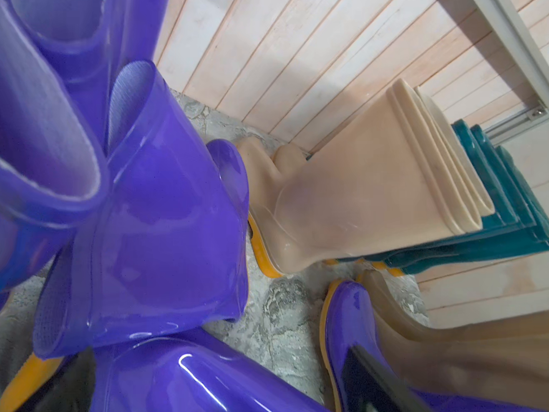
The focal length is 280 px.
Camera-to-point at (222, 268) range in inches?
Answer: 10.4
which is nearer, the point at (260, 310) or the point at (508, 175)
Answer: point at (260, 310)
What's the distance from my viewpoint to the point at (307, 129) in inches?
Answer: 26.8
